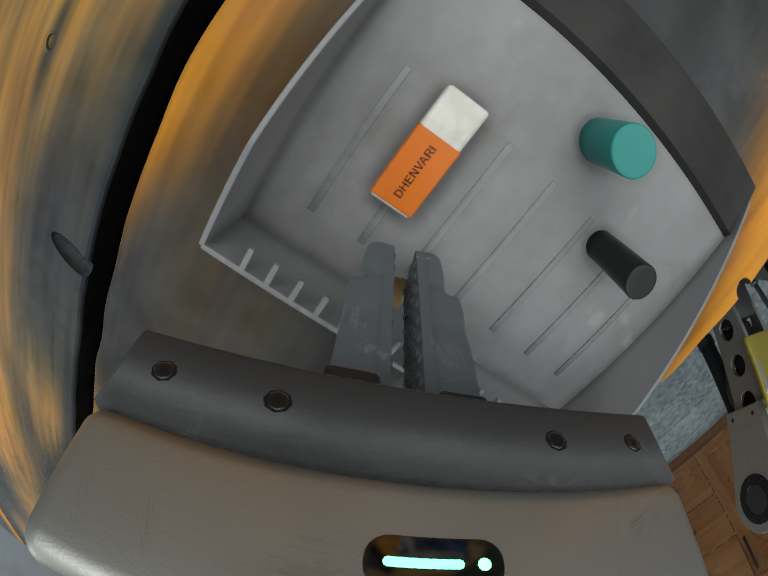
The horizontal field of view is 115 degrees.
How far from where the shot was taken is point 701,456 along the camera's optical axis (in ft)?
4.050

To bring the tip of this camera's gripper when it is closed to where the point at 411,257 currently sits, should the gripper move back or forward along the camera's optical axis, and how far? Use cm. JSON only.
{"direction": "forward", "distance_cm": 4.3}

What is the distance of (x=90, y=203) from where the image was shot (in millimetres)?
191

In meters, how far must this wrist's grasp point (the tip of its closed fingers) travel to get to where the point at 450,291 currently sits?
0.059

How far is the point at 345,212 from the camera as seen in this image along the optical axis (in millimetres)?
186

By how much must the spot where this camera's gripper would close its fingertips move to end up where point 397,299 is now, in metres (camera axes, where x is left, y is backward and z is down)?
(0.001, -0.006, 0.012)

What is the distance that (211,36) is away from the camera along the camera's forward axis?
0.488ft

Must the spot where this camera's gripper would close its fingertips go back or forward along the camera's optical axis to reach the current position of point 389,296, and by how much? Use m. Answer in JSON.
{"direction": "back", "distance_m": 0.037}

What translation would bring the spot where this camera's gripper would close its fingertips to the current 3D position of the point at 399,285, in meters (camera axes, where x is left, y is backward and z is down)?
(0.000, -0.002, 0.007)

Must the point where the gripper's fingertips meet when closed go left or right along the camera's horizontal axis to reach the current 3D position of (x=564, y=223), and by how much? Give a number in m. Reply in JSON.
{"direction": "right", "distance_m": 0.088}

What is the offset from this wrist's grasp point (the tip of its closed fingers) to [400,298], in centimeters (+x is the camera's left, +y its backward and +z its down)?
(-0.1, -0.5, 1.2)

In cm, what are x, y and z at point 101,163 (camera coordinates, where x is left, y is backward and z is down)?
(17.2, -17.9, -7.6)

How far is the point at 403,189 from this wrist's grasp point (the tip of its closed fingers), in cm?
4.0

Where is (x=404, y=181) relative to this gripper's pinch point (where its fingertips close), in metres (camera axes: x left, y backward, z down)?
(-0.003, -0.013, -0.040)

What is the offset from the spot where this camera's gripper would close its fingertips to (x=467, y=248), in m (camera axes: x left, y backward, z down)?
(-0.037, -0.039, -0.013)

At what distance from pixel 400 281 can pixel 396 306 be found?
0.040ft

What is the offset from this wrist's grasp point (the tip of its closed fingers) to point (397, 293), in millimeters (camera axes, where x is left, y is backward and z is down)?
(1, -4, 10)

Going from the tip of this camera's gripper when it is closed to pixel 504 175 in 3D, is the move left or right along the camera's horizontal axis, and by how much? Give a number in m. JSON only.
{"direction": "right", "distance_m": 0.052}
